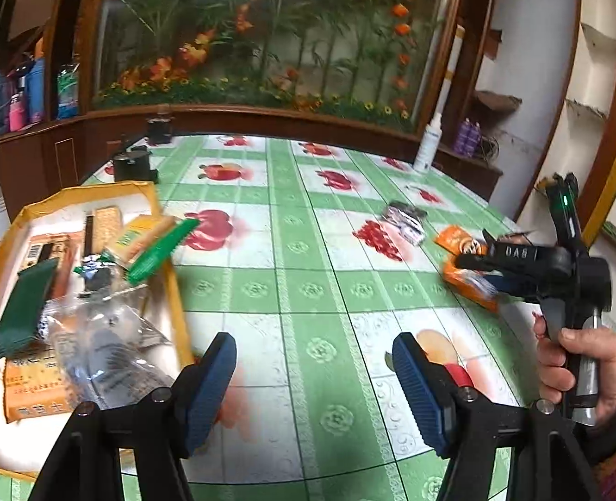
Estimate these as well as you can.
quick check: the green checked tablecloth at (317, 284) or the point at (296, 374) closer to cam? the point at (296, 374)
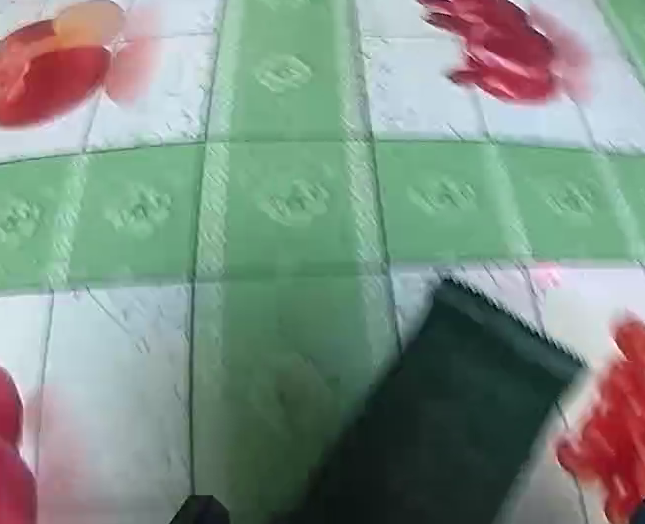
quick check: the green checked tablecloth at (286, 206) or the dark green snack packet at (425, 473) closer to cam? the dark green snack packet
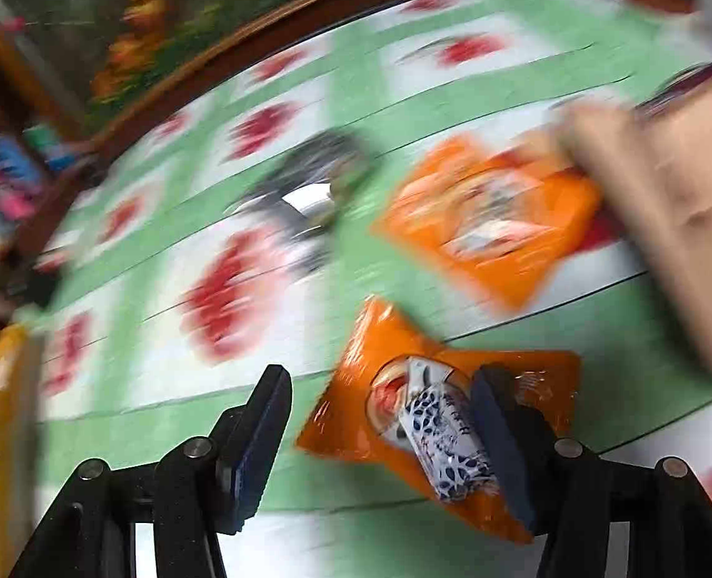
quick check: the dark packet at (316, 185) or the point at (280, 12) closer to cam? the dark packet at (316, 185)
